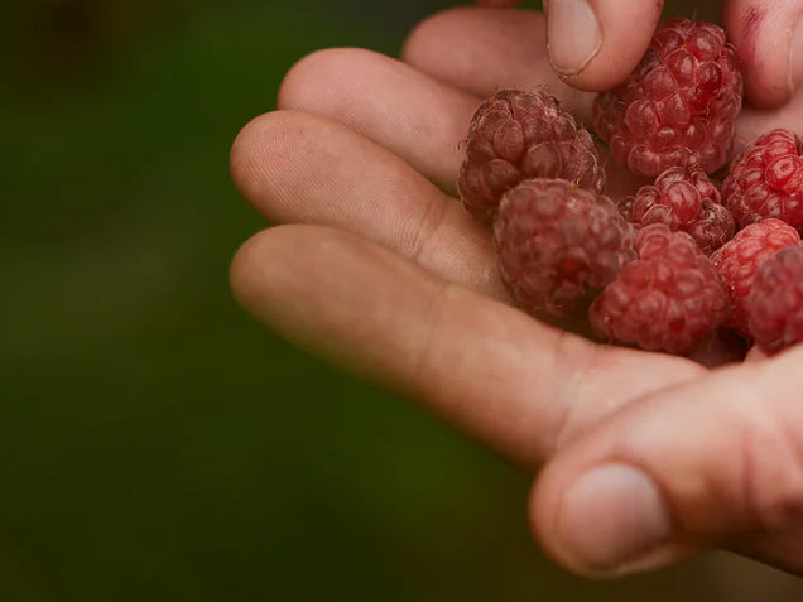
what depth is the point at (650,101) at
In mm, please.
292 mm or so.
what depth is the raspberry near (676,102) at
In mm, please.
292 mm or so.
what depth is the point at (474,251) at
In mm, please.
280 mm or so.
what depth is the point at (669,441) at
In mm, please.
201 mm or so.
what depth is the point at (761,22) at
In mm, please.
292 mm or so.
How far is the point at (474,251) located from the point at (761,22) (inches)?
Estimated: 2 in.
